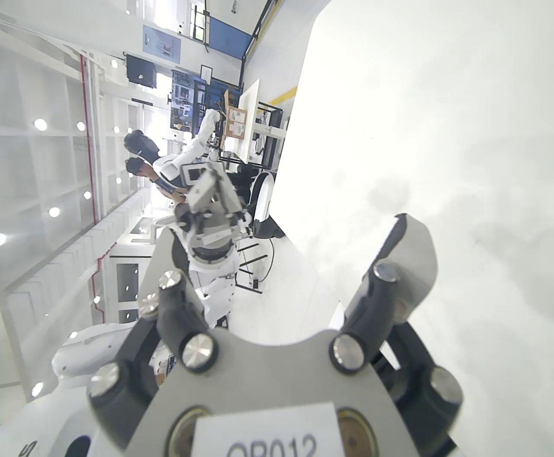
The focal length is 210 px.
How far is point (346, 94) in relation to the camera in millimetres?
366

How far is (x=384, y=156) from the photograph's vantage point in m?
0.285

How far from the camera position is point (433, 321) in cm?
21.2

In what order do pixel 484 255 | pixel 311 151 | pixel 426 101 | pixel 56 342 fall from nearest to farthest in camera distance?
pixel 484 255 < pixel 426 101 < pixel 311 151 < pixel 56 342

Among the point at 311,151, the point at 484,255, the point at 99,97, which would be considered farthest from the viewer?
the point at 99,97

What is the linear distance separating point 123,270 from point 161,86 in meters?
4.687

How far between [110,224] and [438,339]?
6177mm

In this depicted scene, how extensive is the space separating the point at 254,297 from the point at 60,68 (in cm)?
618.0

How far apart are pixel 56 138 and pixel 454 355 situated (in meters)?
6.452

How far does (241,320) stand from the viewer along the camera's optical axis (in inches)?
162.78

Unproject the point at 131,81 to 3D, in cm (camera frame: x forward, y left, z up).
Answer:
(414.4, 320.4, 296.4)

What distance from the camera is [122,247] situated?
4984 millimetres

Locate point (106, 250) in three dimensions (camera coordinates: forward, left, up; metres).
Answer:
(4.615, 4.180, -0.748)

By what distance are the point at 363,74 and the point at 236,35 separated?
15.018 feet

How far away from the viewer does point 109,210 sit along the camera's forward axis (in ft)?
16.741

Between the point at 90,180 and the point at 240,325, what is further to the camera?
the point at 90,180

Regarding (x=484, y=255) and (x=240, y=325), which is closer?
(x=484, y=255)

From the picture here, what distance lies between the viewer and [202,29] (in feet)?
13.223

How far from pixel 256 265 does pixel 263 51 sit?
3.423 metres

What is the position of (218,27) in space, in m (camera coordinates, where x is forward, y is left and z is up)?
(3.429, 1.103, 3.407)

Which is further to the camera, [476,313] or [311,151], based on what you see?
[311,151]

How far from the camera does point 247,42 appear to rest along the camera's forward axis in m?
3.680

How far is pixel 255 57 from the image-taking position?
3.498 metres
